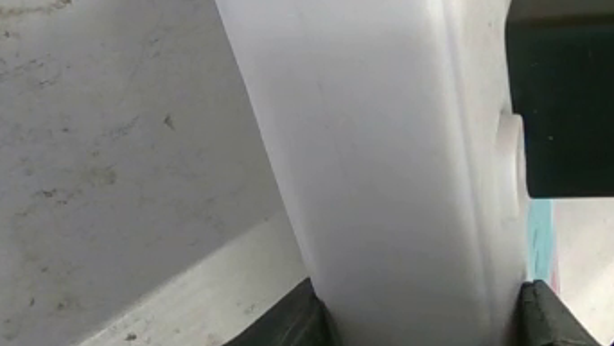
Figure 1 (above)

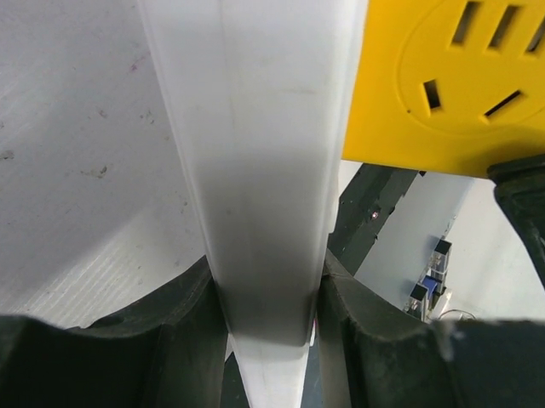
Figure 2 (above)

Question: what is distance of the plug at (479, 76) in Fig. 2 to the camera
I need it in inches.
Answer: approx. 2.6 in

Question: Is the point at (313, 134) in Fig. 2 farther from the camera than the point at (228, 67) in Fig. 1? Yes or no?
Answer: no

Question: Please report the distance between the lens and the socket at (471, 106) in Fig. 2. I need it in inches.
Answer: approx. 2.8 in

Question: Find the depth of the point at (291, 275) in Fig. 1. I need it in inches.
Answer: approx. 7.1 in

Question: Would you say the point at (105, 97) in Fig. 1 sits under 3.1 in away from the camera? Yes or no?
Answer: no

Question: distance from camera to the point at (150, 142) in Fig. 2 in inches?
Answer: approx. 6.0 in

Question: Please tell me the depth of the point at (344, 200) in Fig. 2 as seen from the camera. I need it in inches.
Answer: approx. 12.6 in

